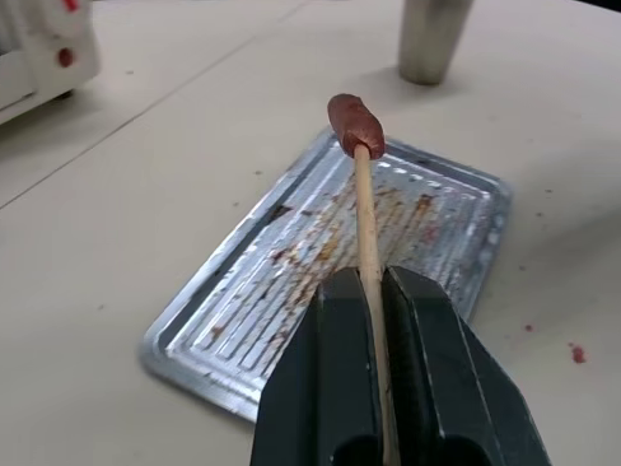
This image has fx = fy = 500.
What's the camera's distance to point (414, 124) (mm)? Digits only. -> 413
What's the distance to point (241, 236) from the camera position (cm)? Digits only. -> 29.7
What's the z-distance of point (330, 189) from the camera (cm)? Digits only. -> 34.3
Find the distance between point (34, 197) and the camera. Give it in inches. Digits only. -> 12.6
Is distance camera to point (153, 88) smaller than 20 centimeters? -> Nope
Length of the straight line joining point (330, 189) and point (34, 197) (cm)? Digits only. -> 18.8
